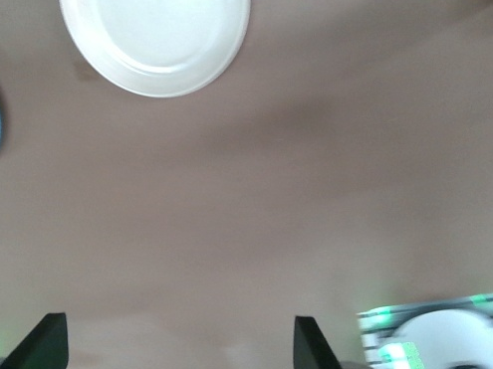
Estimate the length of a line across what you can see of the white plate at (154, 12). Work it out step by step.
Physical size ≈ 19.8 cm
Edges: (65, 20), (247, 20)
Apparent size = 247 - 65 = 182 px
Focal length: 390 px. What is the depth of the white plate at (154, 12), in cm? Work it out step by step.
Depth = focal length × physical size / apparent size = 390 × 19.8 / 182 = 42.4 cm
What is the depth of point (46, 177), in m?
0.554
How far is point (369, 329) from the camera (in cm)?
62.5
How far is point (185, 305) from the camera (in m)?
0.649
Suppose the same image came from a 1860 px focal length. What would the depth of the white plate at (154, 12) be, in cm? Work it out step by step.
Depth = focal length × physical size / apparent size = 1860 × 19.8 / 182 = 202.4 cm
